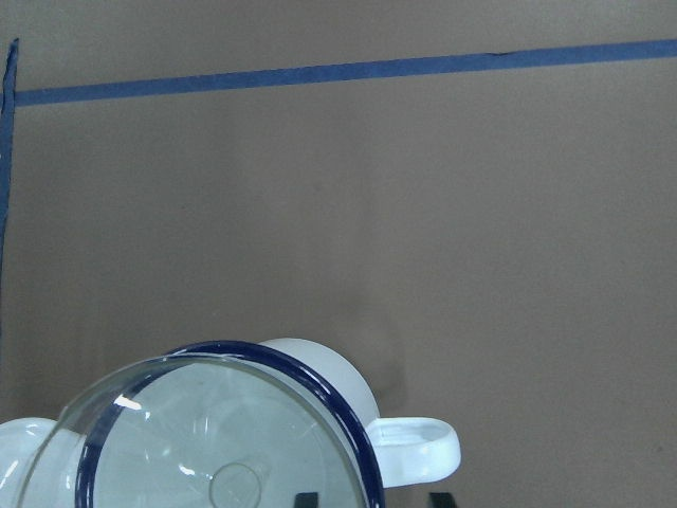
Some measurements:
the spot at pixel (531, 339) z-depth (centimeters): 25.2
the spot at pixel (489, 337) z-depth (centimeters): 25.5
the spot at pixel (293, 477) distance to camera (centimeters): 18.0
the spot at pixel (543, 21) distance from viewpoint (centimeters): 26.4
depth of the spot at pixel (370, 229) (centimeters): 26.9
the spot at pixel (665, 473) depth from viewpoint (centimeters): 23.7
